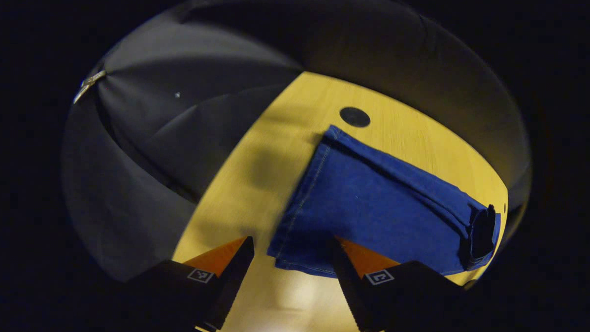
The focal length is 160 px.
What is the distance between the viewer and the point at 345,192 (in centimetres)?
17.7

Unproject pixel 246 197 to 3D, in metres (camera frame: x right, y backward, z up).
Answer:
(-0.056, -0.176, -0.042)

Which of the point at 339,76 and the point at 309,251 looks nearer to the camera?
the point at 309,251

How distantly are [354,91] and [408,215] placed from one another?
28.0 cm

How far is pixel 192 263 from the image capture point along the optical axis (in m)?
0.073

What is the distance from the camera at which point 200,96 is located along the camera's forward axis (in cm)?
29.2

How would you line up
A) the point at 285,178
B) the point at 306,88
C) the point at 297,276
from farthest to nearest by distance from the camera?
the point at 306,88 > the point at 285,178 > the point at 297,276

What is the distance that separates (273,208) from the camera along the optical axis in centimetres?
17.0

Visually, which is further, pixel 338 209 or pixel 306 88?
pixel 306 88

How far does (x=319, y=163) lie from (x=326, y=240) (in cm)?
10.3

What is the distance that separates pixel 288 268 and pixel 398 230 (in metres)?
0.141

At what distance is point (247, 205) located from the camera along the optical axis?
0.561 feet

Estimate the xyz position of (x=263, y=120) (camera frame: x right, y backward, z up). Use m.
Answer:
(-0.050, -0.238, 0.083)

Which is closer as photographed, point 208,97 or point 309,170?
point 309,170

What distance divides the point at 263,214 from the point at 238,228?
0.116 ft

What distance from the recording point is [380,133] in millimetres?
231

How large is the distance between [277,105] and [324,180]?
0.560 ft

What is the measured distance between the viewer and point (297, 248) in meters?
0.144

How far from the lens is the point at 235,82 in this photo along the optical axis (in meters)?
0.295

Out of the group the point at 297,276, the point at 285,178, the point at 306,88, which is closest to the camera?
the point at 297,276

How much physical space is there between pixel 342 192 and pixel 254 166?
0.115 meters

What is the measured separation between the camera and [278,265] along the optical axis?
13.4 cm

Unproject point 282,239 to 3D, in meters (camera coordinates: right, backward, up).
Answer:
(-0.013, -0.149, -0.088)
